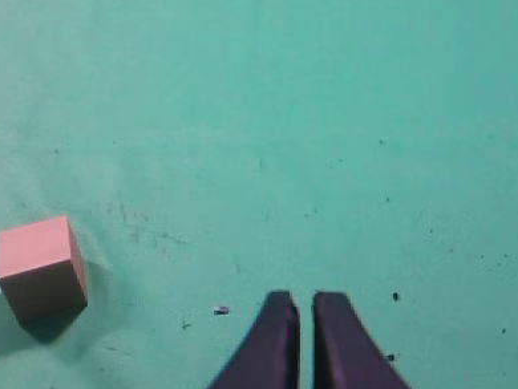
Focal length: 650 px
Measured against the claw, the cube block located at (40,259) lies left.
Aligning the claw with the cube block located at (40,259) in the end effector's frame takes 10.7 centimetres to the left and 8.0 centimetres down.
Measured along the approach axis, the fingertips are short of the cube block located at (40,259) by 13.5 centimetres.
